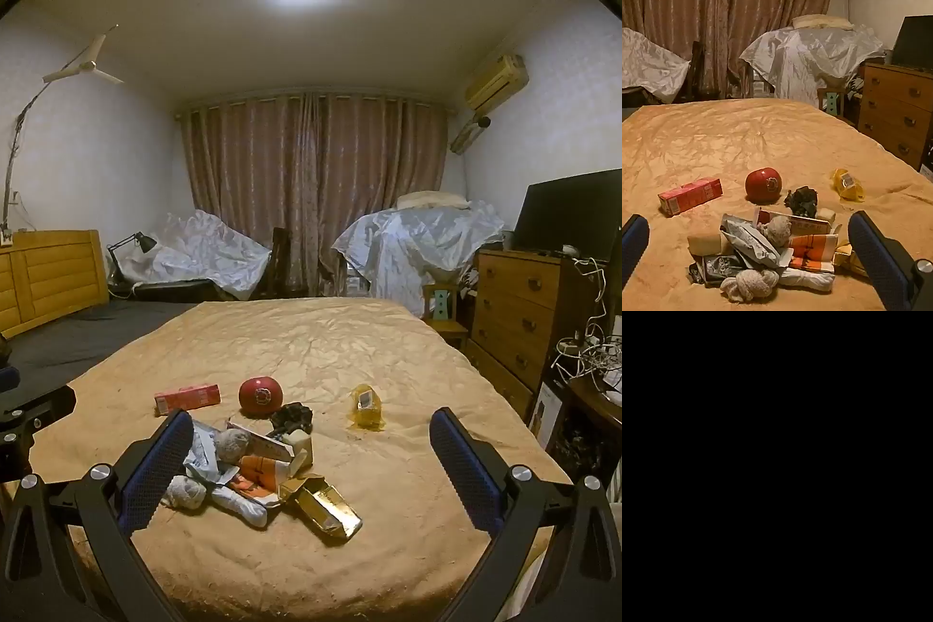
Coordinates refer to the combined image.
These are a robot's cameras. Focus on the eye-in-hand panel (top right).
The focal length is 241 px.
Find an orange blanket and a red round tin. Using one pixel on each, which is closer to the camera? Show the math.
Orange blanket: pixel (728, 142), depth: about 83.1 cm
Red round tin: pixel (764, 185), depth: about 47.0 cm
Comparison: 47.0 < 83.1
Closer: red round tin
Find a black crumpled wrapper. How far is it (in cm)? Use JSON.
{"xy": [801, 199], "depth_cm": 43.3}
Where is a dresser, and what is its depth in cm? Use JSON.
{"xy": [898, 103], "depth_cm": 133.7}
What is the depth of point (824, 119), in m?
1.073
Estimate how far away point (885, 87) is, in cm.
147.1
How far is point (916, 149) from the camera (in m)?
1.189
